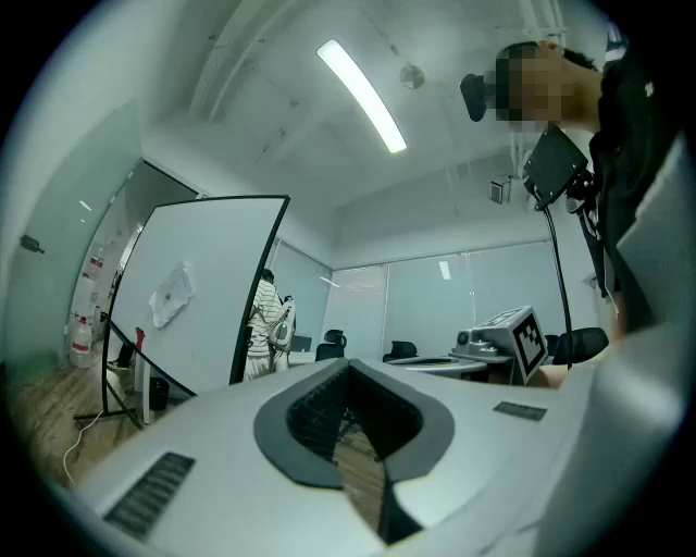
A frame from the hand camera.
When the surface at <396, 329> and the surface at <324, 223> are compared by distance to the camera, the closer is the surface at <396, 329>.
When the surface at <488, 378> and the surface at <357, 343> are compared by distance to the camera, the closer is the surface at <488, 378>.
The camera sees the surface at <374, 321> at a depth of 2.3 m.
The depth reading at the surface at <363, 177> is 2.5 m.
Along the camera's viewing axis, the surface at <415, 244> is 2.2 m out.
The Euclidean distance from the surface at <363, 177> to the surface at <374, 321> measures 2.3 m.
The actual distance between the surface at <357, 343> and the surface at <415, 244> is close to 1.7 m.
